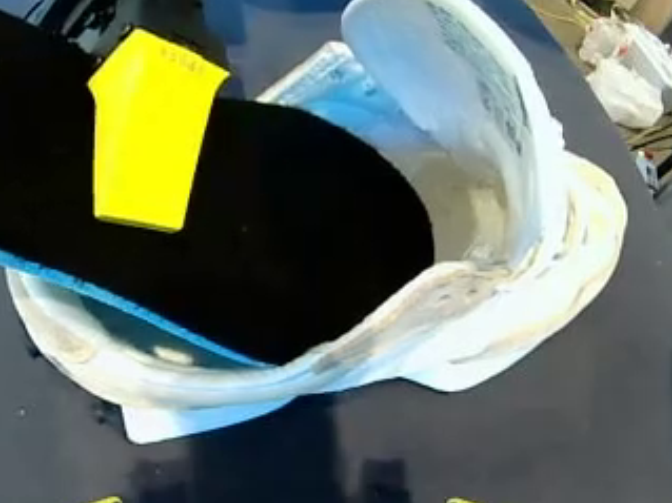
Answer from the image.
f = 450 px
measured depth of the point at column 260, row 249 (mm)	105
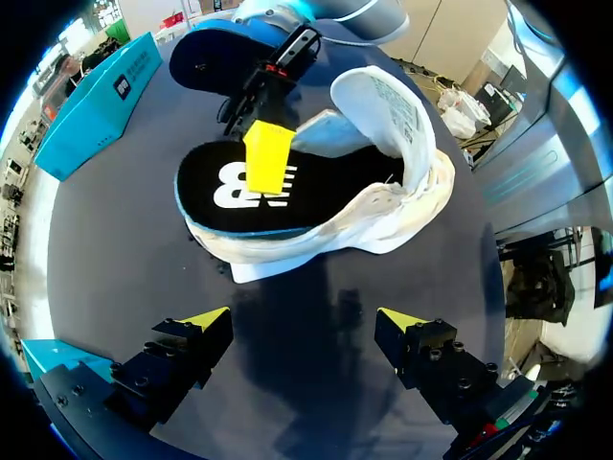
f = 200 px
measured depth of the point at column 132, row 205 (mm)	211
